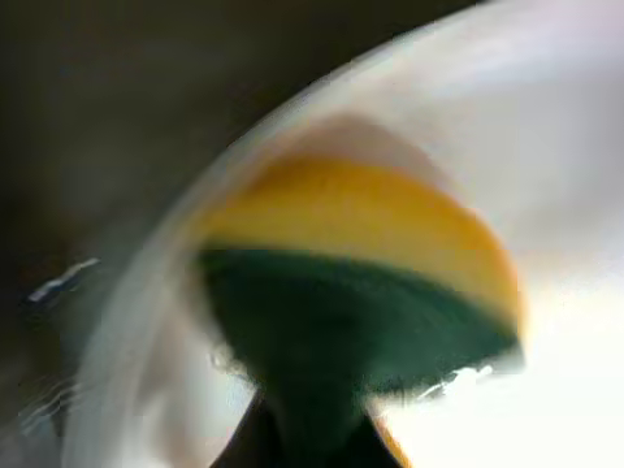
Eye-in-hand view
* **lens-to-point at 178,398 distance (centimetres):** 9.9
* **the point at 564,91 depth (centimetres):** 8.7
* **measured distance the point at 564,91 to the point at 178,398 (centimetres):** 10.8
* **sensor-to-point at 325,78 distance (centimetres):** 8.0
